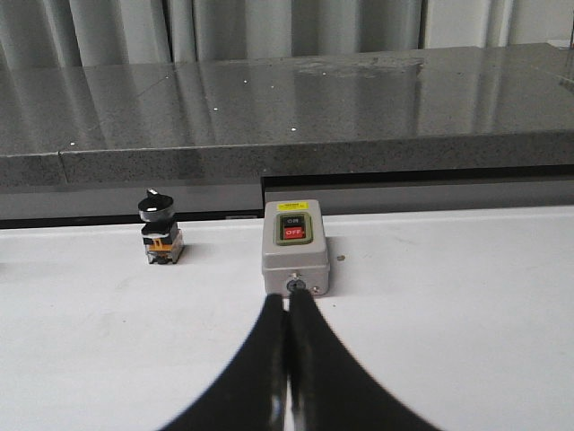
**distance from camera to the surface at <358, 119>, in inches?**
21.8 inches

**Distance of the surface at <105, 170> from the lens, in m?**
0.503 metres

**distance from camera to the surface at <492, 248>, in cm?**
45.2 centimetres

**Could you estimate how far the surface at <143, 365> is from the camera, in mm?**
340 millimetres

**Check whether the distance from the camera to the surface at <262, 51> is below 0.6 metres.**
No

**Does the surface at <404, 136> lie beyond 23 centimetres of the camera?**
Yes

